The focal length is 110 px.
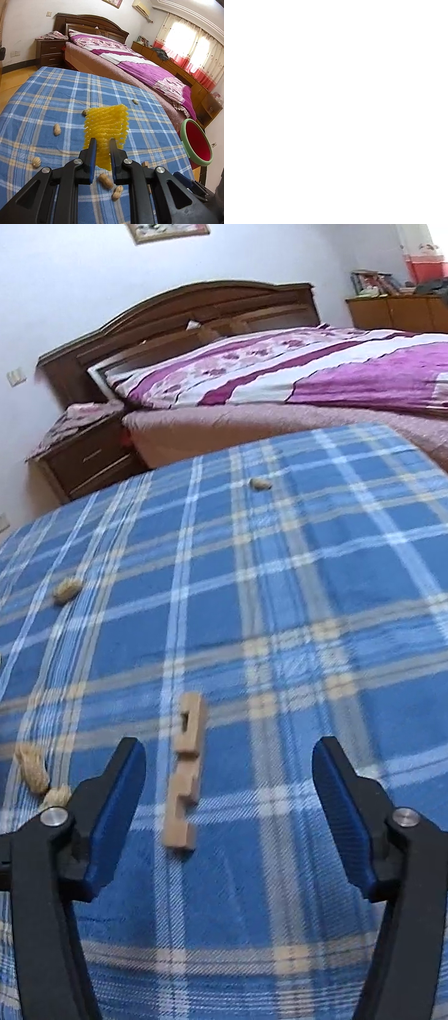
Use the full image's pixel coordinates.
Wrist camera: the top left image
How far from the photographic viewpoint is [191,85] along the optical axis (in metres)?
2.29

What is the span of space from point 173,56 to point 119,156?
3.68 metres

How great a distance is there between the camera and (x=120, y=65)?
1000mm

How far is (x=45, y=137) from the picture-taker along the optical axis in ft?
0.58

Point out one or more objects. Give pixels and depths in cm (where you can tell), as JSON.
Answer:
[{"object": "purple quilt", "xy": [131, 60]}, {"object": "blue plaid table", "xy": [36, 103], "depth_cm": 22.1}, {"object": "yellow foam fruit net", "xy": [105, 127]}, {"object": "dark nightstand", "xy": [48, 52], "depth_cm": 117.1}]

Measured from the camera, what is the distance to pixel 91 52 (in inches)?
45.69

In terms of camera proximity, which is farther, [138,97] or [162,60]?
[162,60]

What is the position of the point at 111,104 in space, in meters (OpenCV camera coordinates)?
(-0.001, -0.023, 0.332)

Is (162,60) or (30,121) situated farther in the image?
(162,60)

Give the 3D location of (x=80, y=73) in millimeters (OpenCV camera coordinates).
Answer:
(-128, -161, 409)

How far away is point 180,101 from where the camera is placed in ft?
2.42

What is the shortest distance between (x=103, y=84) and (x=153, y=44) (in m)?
3.49

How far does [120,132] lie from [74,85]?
27.7cm

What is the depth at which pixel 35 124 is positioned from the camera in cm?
18.3

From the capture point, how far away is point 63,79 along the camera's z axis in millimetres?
335

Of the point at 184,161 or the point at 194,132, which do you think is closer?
the point at 184,161

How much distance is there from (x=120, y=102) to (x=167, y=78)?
1303 mm

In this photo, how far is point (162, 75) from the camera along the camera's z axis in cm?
129.0
